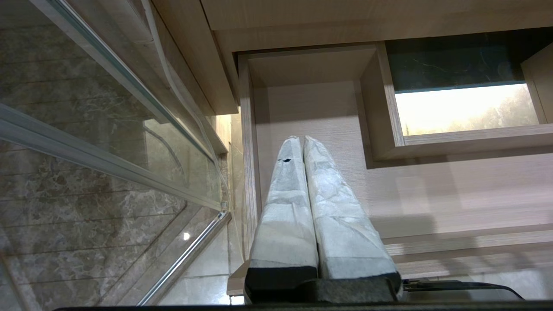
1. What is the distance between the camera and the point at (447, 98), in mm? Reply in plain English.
Roughly 647 millimetres from the viewpoint.
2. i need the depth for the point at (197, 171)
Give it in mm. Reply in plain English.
The point at (197, 171) sits about 600 millimetres away.
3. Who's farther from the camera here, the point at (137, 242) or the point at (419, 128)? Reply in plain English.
The point at (137, 242), I'd say.
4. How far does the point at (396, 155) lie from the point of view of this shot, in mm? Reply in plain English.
It's roughly 556 millimetres from the lens.
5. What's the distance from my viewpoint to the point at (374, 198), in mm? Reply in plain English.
577 millimetres from the camera.
